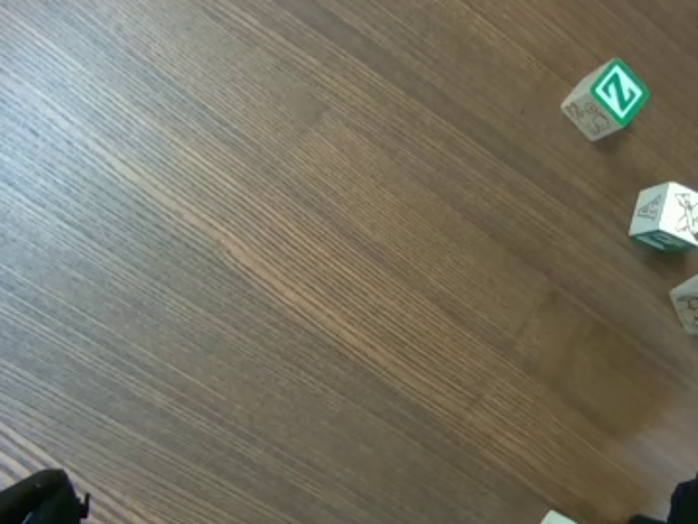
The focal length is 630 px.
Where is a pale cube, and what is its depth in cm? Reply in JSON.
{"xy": [669, 209], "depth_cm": 35.8}
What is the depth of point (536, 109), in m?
0.372
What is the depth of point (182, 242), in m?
0.314
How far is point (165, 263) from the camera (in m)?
0.311
